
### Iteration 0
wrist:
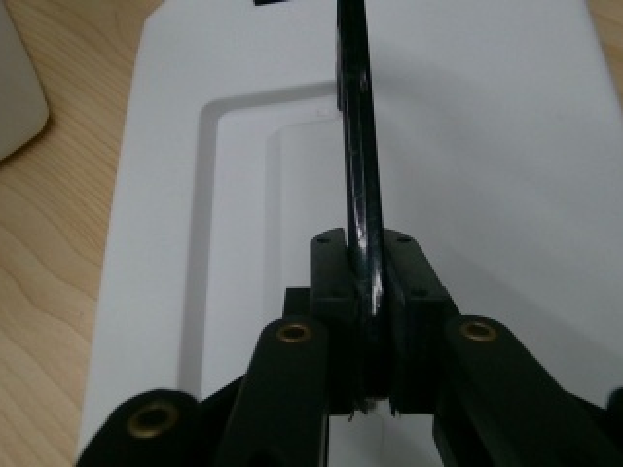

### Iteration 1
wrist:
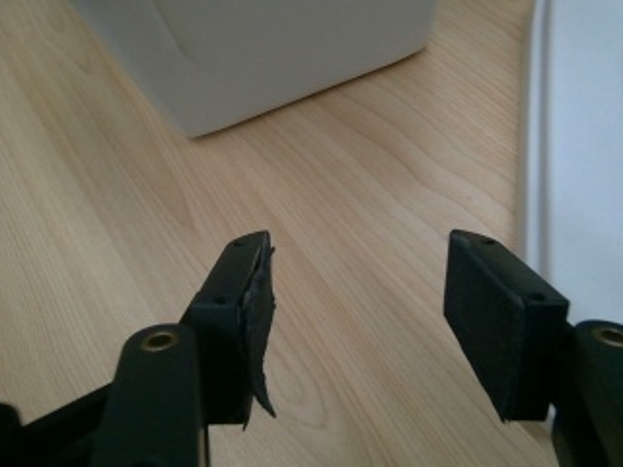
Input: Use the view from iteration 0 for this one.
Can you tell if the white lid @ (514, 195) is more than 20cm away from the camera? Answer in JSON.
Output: {"value": false}
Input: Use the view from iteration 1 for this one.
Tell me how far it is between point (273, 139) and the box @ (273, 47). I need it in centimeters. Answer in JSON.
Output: {"value_cm": 5.2}
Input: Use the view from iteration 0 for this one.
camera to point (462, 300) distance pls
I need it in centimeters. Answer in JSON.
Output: {"value_cm": 11.5}
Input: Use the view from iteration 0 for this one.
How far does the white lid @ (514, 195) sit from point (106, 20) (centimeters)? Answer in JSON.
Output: {"value_cm": 22.5}
